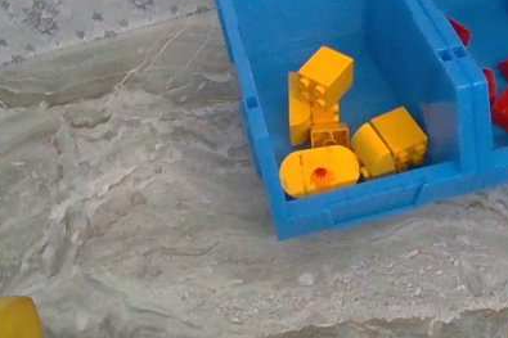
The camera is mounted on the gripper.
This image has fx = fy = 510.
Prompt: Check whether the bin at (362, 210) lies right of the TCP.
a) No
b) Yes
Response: b)

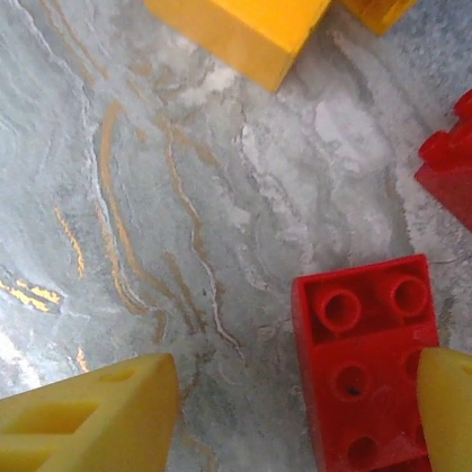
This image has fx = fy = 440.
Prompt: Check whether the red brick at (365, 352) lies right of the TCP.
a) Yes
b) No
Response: a)

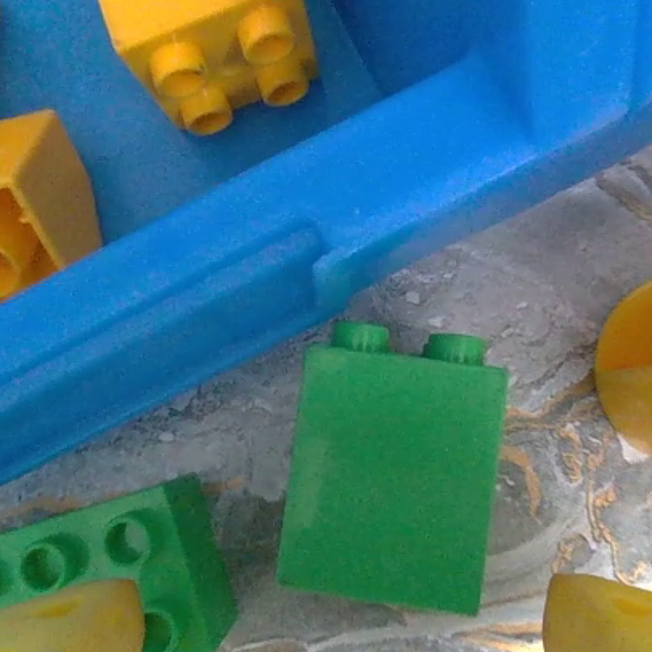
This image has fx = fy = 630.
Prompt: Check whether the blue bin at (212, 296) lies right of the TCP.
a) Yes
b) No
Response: b)

